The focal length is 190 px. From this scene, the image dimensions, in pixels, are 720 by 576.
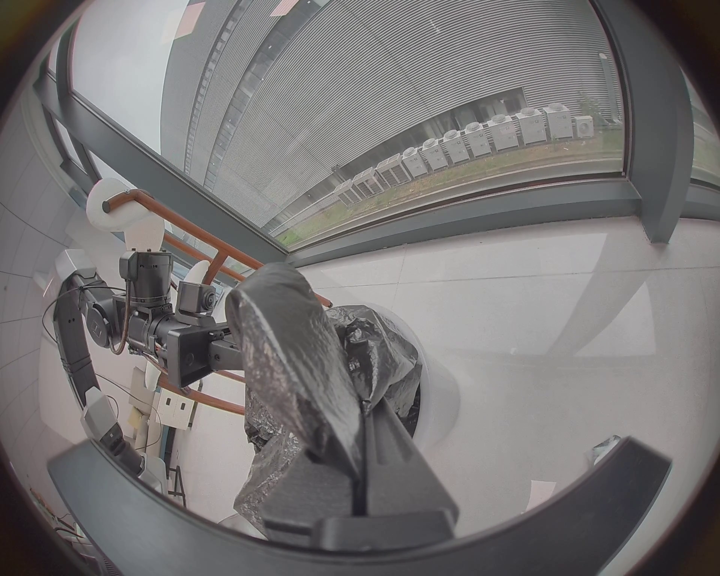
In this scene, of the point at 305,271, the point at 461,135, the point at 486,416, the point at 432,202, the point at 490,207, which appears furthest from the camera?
the point at 305,271

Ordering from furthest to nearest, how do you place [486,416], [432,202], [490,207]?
[432,202], [490,207], [486,416]

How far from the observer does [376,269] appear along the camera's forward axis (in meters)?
0.64

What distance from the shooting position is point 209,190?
756 mm

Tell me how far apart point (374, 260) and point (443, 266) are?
257 millimetres

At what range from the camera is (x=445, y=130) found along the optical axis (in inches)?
13.34

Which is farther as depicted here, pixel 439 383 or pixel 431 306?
pixel 431 306

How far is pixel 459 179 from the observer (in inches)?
17.47

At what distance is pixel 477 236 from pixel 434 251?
12.2 centimetres

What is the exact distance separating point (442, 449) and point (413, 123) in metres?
0.68

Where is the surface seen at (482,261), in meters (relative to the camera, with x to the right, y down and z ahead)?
(0.291, -0.063, 0.408)

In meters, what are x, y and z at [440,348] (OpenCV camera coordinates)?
(0.174, 0.127, 0.386)

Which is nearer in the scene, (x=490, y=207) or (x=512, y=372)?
(x=512, y=372)

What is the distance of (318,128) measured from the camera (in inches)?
16.40

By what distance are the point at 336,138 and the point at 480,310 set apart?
54.9 cm

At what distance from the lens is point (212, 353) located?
0.15m

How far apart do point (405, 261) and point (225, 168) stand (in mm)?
791

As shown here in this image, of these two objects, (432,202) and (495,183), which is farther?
(432,202)

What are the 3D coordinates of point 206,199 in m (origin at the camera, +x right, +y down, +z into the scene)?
(-0.762, -0.445, 0.765)

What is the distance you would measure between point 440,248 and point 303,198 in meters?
0.54

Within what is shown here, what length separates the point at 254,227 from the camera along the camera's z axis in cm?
95.1

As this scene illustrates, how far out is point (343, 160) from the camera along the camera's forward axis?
49.9 centimetres

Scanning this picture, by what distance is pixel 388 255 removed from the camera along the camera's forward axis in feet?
2.08
